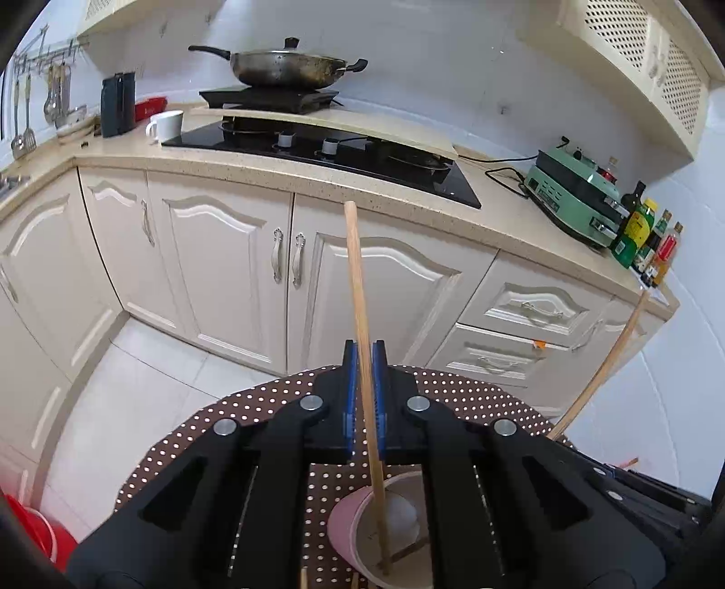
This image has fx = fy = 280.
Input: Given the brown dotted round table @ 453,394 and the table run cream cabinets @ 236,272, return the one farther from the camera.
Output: The table run cream cabinets
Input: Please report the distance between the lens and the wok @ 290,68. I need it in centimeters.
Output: 49.1 centimeters
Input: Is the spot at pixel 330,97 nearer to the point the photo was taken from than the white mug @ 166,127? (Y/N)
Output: N
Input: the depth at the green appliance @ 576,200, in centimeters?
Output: 53.4 centimeters
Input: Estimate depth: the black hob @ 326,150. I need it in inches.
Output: 20.5 inches
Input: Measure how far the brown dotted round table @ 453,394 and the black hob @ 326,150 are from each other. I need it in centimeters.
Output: 49.0 centimeters
